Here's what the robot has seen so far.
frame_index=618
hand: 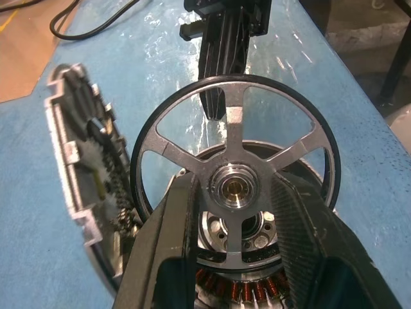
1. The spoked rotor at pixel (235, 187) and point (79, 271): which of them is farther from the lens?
Point (79, 271).
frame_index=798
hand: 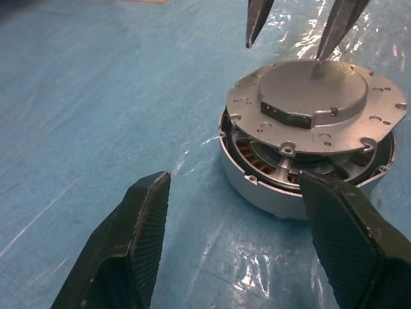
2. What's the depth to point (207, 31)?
Around 30.7 centimeters.
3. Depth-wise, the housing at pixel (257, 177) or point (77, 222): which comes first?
The housing at pixel (257, 177).
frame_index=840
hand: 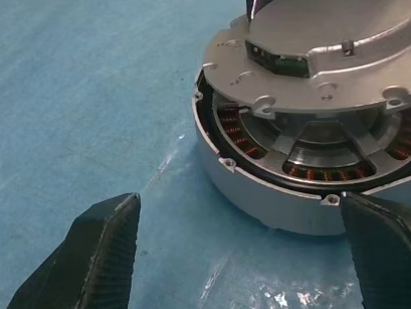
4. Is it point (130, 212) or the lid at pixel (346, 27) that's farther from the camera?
The lid at pixel (346, 27).
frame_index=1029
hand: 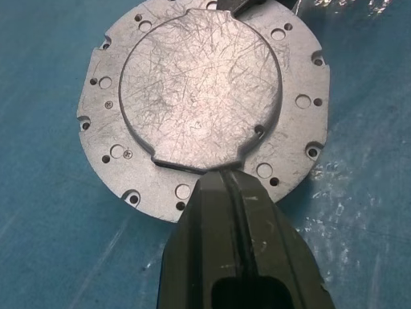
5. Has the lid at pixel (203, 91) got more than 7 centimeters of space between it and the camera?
Yep.
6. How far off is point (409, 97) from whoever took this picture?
Around 14.7 centimeters.
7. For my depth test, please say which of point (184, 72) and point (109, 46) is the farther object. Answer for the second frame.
Point (109, 46).
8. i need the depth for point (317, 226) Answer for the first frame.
Around 6.6 centimeters.
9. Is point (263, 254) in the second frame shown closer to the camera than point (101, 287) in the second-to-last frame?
Nope.
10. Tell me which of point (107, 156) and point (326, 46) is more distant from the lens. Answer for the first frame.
Point (326, 46).
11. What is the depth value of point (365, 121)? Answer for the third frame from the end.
Around 12.0 centimeters.
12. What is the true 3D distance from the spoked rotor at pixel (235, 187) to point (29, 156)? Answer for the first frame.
Around 24.3 centimeters.
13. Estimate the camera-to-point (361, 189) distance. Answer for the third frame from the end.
Around 11.9 centimeters.
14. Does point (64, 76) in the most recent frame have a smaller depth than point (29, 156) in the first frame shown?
Yep.
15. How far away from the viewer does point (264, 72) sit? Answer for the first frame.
Around 24.6 centimeters.
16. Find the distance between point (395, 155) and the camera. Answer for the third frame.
Around 12.8 centimeters.
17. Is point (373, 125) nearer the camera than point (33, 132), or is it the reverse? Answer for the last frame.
Point (373, 125).
